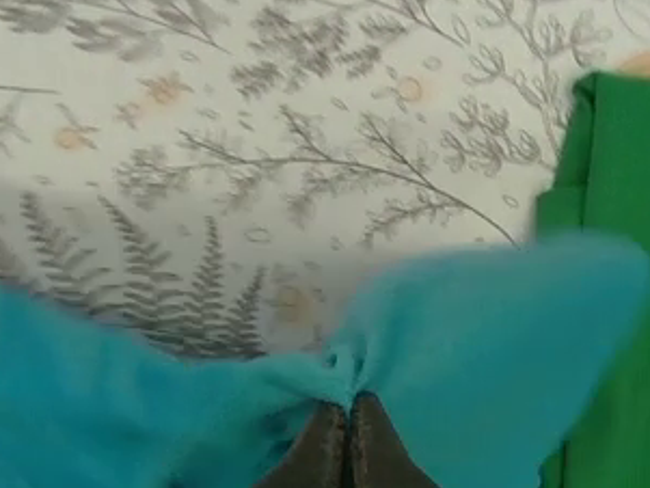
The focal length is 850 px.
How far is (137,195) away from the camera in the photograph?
33.7cm

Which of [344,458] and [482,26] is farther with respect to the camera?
[482,26]

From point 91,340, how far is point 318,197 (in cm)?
11.2

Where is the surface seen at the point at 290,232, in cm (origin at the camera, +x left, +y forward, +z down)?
(1.3, 33.5, -0.4)

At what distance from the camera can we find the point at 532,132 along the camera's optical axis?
1.096 feet

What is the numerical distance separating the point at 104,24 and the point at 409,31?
0.388 ft

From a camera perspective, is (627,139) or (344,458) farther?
(627,139)

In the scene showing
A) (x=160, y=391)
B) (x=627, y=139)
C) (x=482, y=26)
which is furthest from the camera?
(x=482, y=26)

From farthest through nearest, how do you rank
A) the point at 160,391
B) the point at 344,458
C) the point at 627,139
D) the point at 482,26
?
the point at 482,26 → the point at 627,139 → the point at 160,391 → the point at 344,458

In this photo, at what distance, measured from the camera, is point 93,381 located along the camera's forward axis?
26.2 centimetres

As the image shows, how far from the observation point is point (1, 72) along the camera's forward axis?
0.339 meters

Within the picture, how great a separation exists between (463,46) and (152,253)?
0.479 ft

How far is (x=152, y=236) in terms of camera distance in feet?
1.104

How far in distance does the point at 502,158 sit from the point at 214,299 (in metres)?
0.126

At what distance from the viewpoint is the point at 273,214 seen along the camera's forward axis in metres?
0.336

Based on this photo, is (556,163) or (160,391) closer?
(160,391)

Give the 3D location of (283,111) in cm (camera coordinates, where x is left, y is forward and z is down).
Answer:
(1.6, 33.6, -5.1)

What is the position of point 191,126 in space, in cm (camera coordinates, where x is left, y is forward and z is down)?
(5.2, 33.7, -4.5)

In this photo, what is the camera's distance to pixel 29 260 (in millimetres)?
337

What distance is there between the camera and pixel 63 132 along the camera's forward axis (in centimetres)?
33.8

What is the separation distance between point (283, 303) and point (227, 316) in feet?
0.074

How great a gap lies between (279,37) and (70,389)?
0.519 ft

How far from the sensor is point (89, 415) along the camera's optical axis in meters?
0.267
